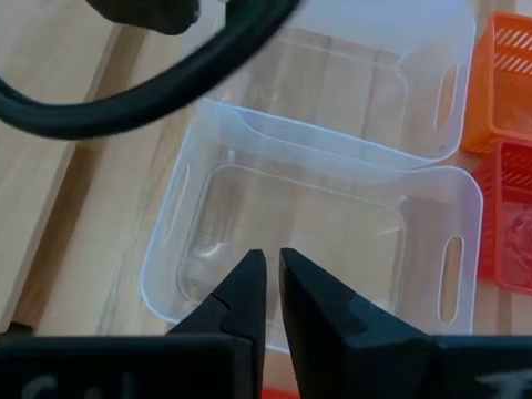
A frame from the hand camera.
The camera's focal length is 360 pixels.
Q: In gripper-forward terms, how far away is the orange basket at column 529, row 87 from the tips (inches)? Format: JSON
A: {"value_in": 10.7}
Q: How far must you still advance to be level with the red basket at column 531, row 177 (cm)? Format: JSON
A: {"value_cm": 19.7}
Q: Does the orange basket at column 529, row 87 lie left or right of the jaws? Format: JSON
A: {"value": "right"}
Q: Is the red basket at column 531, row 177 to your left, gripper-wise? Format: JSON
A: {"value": false}
